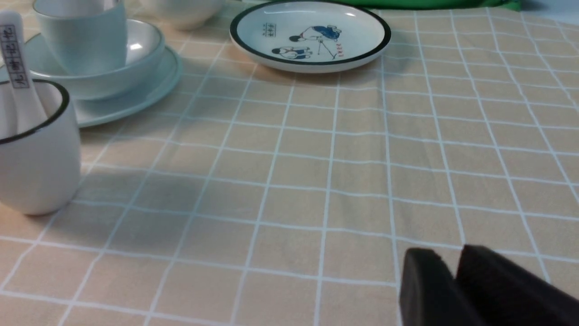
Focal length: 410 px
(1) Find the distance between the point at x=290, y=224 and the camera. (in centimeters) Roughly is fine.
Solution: Roughly 29 cm.
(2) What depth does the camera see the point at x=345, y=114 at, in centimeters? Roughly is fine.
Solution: Roughly 40 cm.
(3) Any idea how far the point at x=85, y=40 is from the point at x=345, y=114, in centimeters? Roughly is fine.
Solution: About 24 cm apart.
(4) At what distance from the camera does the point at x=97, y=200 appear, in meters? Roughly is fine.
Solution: 0.31 m, roughly.
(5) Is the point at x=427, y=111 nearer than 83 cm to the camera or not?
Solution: Yes.
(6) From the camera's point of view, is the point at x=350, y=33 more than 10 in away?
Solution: Yes.
